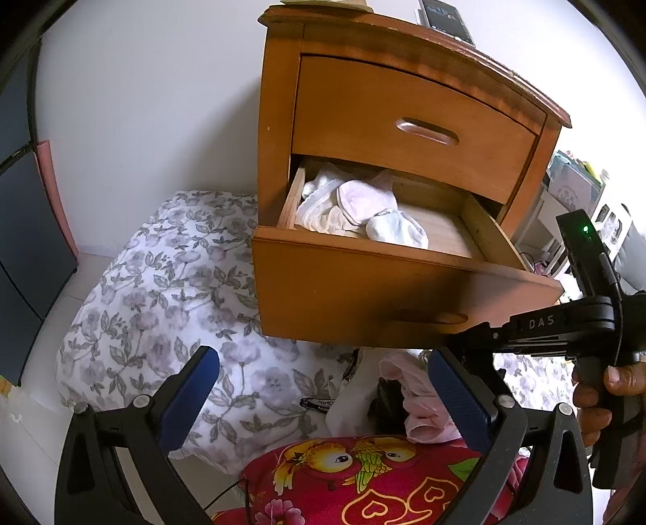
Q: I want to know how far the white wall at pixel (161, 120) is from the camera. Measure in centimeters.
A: 54.8 centimeters
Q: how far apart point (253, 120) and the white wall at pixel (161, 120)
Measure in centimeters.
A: 30.0 centimeters
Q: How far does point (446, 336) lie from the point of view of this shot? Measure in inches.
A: 10.3 inches
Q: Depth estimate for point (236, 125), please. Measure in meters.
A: 0.606 meters
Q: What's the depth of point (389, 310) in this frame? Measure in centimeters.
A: 23.6 centimeters
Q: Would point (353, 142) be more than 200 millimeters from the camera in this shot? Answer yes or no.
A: Yes
